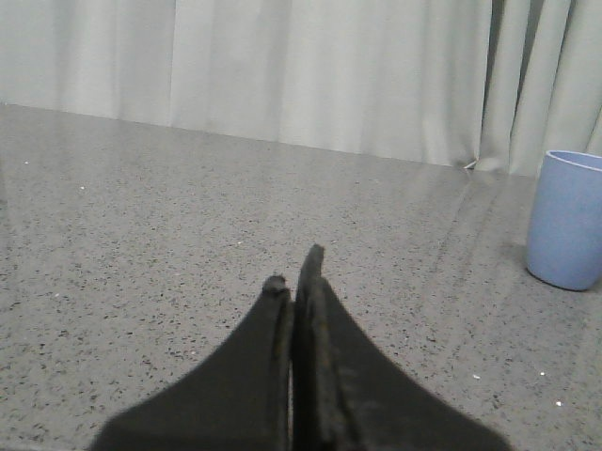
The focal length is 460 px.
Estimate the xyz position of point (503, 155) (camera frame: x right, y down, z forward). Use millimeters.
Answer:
(344, -84, 791)

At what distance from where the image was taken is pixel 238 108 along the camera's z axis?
2.517ft

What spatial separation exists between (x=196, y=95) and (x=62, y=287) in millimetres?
522

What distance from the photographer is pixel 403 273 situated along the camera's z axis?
37.8 centimetres

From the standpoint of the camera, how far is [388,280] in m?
0.362

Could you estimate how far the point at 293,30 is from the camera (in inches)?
28.44

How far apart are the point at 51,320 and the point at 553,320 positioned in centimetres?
33.3

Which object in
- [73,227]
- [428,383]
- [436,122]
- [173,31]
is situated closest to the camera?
[428,383]

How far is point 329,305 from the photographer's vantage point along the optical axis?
10.1 cm

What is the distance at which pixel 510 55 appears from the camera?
72.6 centimetres

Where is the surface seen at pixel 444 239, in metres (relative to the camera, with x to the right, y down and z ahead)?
(0.143, 0.035, 0.465)

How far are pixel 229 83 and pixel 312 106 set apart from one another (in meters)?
0.140

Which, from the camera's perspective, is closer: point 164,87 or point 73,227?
point 73,227

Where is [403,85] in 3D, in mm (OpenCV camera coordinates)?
(165, -194, 749)

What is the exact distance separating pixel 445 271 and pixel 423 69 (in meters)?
0.445

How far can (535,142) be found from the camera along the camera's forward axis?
784 millimetres

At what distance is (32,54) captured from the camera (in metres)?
0.740

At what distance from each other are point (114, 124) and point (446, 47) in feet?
1.769

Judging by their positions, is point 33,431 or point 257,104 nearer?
point 33,431

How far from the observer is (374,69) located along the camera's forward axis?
0.741 meters

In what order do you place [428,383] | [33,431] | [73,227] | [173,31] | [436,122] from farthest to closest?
1. [436,122]
2. [173,31]
3. [73,227]
4. [428,383]
5. [33,431]

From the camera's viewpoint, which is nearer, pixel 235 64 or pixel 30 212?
pixel 30 212

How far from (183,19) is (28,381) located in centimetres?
62.2
